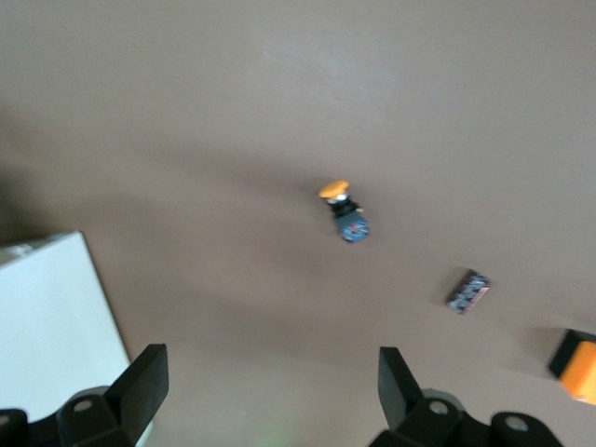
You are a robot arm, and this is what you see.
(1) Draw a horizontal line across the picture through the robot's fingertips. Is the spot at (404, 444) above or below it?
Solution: below
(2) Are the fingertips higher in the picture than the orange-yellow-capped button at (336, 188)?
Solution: no
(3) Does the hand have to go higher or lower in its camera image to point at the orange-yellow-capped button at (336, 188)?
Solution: up
